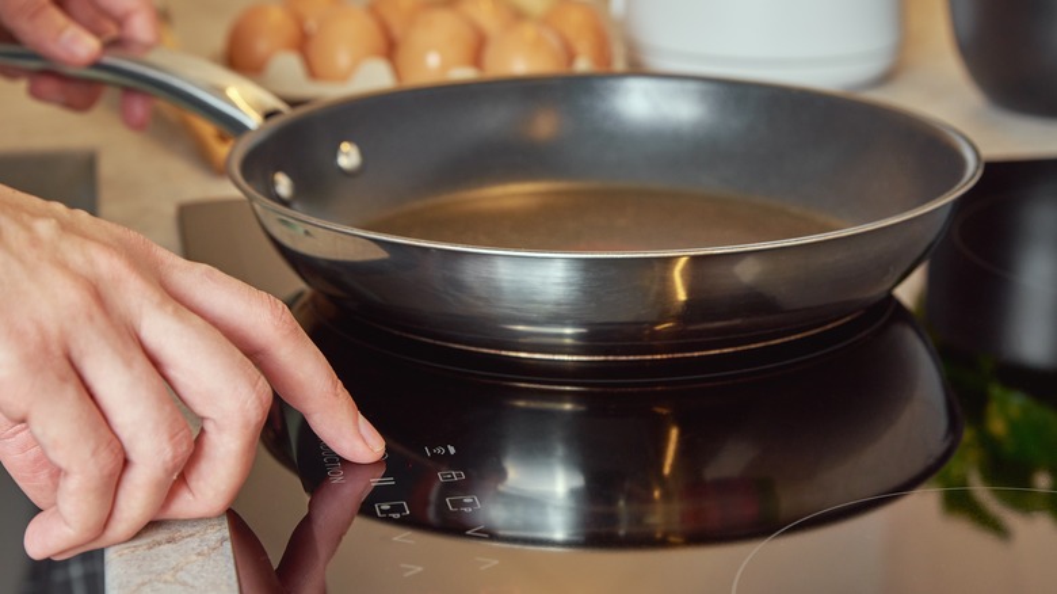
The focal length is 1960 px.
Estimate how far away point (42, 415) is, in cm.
52.7
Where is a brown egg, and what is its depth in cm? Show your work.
Pixel: (437, 45)
Opposite edges: (396, 69), (473, 25)
Size in the image = sqrt((473 - 396)**2 + (69 - 25)**2) = 89 px
Actual size ~ 4.5 cm
Distance = focal length * actual size / size in the image = 1960 * 4.5 / 89 = 99.1 cm
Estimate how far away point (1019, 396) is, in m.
0.67
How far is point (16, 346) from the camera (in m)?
0.52
